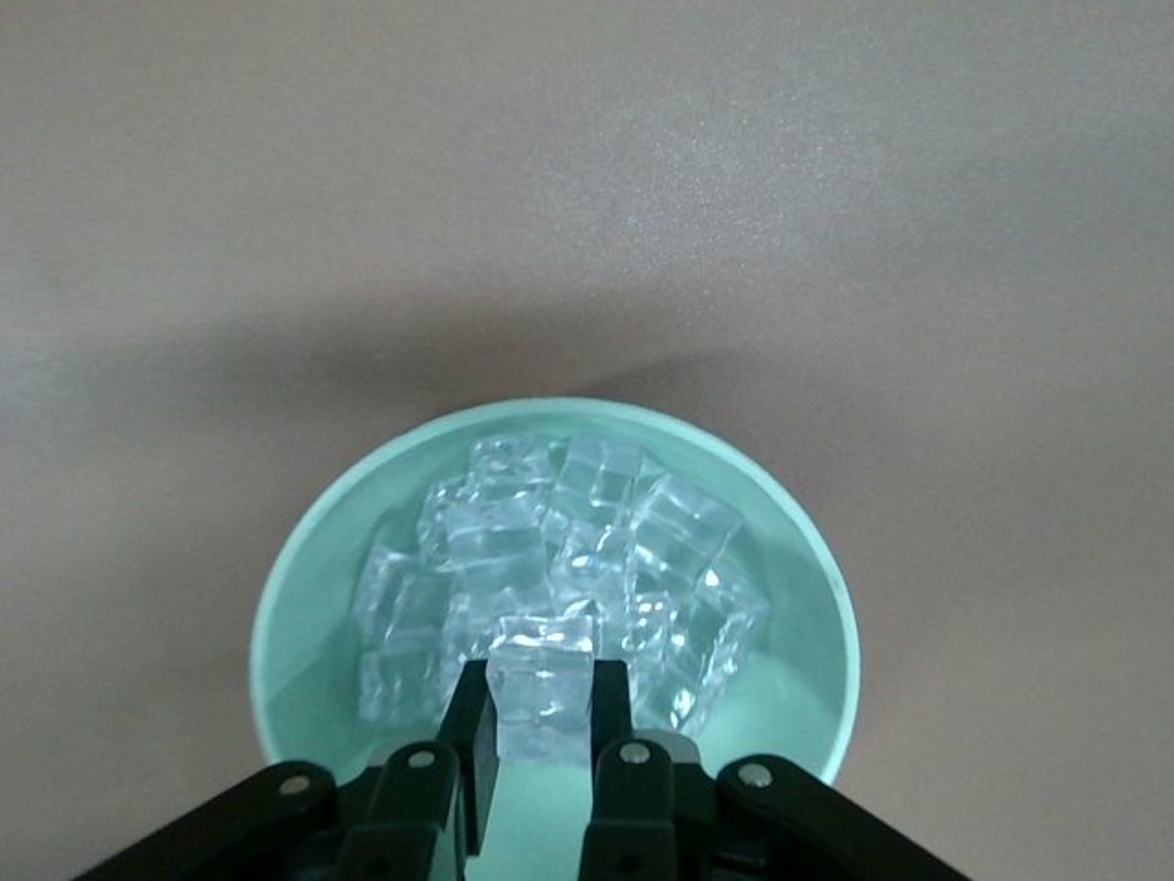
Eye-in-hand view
Tell me how wide the ice located at (x=683, y=527) is.
Answer:
around 23 millimetres
Please tell me the depth of the pale green bowl as seen from the camera.
Answer:
around 173 millimetres
